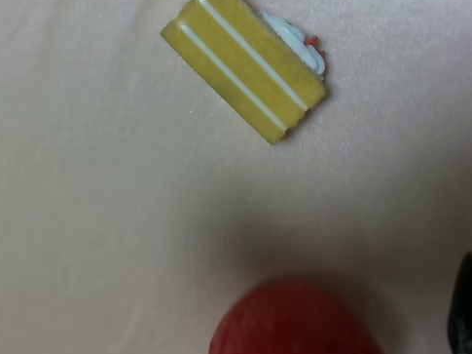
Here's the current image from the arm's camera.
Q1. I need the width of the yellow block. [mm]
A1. 32

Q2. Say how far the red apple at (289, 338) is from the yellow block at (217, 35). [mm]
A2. 118

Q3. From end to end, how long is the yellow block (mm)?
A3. 63

